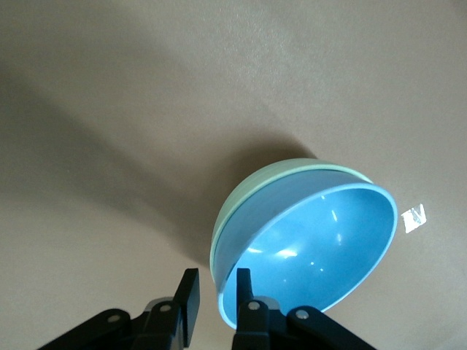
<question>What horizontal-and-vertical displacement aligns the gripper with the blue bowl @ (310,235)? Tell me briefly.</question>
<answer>Just 76 millimetres right and 4 millimetres up.</answer>
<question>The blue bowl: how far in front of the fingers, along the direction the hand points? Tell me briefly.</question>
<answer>Estimated 86 millimetres.</answer>
